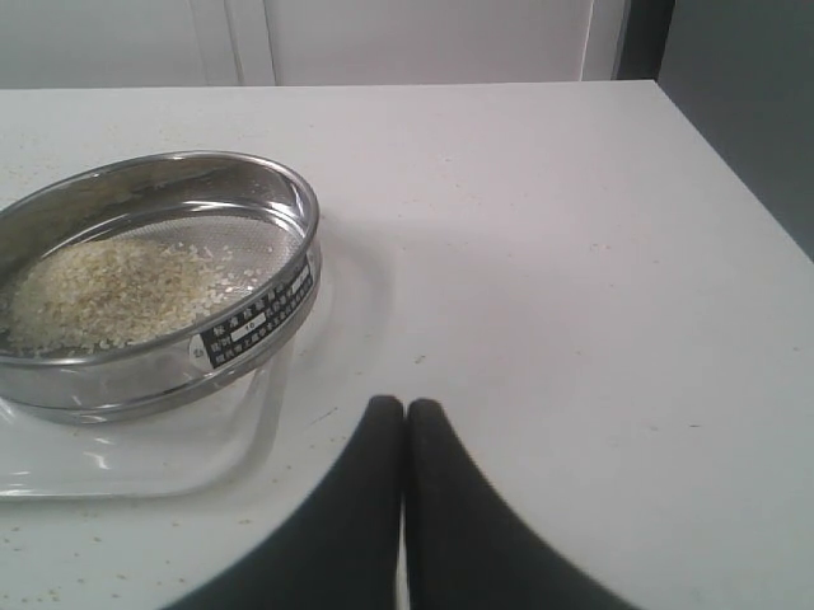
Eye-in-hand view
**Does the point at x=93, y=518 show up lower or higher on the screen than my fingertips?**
In the photo, the point at x=93, y=518 appears lower than the fingertips.

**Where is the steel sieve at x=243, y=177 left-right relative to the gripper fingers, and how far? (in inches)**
It's 4.3 in to the left.

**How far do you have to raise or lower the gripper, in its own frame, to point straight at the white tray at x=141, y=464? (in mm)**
Move the gripper 119 mm down.

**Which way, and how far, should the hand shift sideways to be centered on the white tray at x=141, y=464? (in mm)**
About 124 mm to the left.

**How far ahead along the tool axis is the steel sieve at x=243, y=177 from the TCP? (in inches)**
13.2 in in the pointing direction.

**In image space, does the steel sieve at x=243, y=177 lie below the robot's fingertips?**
No.

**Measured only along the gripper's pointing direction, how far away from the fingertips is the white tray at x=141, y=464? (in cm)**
15.3 cm in the pointing direction.

